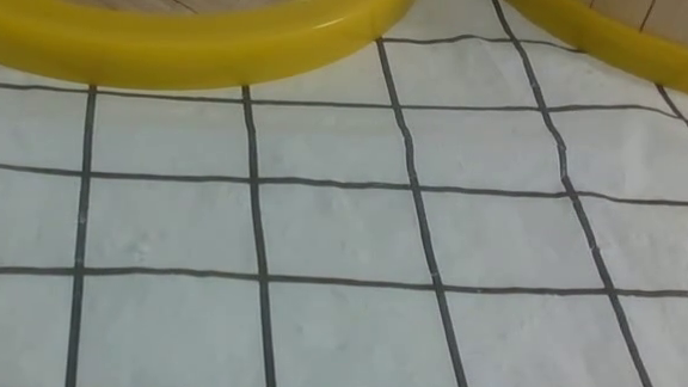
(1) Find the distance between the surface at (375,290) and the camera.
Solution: roughly 297 millimeters
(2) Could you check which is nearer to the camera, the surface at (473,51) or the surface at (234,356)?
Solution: the surface at (234,356)
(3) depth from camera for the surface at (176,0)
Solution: roughly 348 millimeters
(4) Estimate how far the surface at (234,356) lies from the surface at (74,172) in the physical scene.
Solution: roughly 80 millimeters
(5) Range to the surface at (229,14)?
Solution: roughly 347 millimeters
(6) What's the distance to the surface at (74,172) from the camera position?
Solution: roughly 311 millimeters
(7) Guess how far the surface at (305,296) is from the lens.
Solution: roughly 291 millimeters
